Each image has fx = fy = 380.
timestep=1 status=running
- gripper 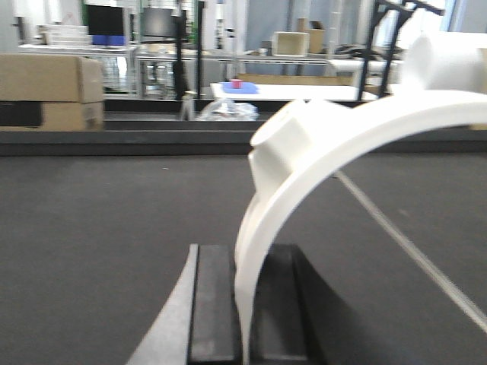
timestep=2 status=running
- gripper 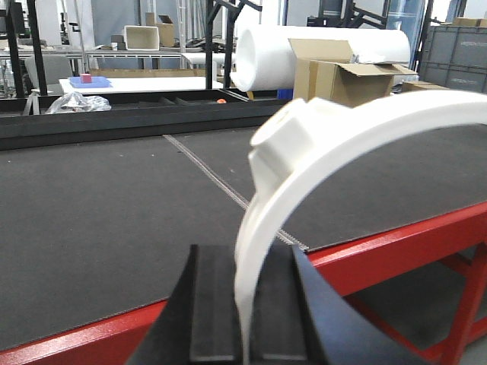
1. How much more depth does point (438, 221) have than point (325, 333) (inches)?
30.8
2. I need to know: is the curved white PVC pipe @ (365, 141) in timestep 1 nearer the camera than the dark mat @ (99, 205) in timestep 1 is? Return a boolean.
true
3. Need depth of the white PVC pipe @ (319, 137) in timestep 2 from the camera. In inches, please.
3.6
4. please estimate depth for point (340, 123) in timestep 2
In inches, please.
3.7
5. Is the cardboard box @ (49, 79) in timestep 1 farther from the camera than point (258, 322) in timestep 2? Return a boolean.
true
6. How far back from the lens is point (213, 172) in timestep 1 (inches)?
41.9
